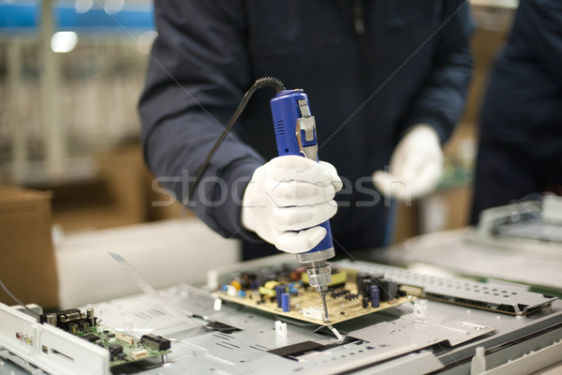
- estimated width of the white glove seen at <290, 202>: 108 millimeters
- the blue electric screwdriver seen at <288, 142> estimated length: 281 millimeters
- the black power cord width (real): 6 millimeters
- distance the black power cord seen at <231, 123> to the green circuit board seen at <108, 337>: 333 millimeters
- the black power cord distance from viewpoint: 1130 millimeters
